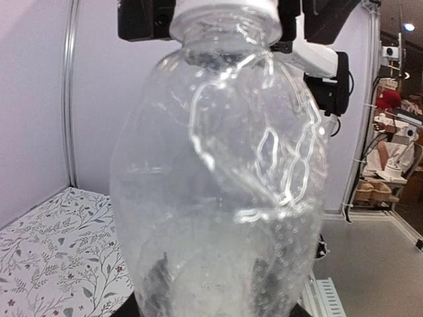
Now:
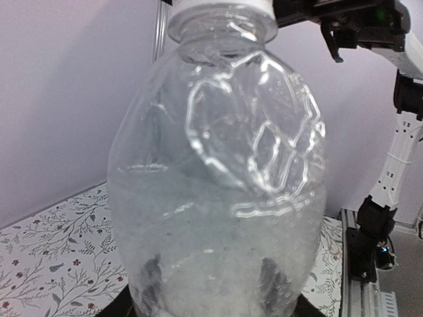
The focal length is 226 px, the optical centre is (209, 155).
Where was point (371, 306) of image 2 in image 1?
[309, 295]
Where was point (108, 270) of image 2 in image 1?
[42, 306]
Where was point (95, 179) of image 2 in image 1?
[16, 211]
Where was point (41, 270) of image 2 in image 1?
out of view
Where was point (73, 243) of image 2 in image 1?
[4, 283]
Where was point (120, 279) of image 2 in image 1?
[56, 312]
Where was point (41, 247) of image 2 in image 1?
out of view
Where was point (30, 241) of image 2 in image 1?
out of view
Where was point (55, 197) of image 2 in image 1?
out of view
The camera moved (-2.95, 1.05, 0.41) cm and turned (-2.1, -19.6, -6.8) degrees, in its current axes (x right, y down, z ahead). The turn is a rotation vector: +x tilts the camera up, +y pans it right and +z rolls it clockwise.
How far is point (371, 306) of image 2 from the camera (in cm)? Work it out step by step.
Match in image 1: (309, 295)
Lens distortion: too large to triangulate
Estimated depth: about 28.1 cm
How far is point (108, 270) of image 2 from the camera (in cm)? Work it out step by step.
Match in image 1: (42, 306)
Lens distortion: too large to triangulate
Estimated depth: about 35.6 cm
